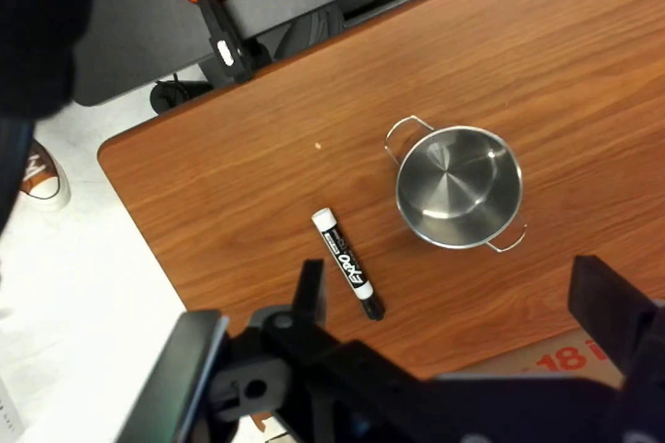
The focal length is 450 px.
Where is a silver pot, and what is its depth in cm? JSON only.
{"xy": [460, 196], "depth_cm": 41.2}
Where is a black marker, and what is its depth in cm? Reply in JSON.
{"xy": [348, 265], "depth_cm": 41.6}
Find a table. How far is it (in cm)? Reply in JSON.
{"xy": [594, 140], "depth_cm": 39.6}
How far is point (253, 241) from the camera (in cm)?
42.8
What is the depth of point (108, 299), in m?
1.249
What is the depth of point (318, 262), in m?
0.151
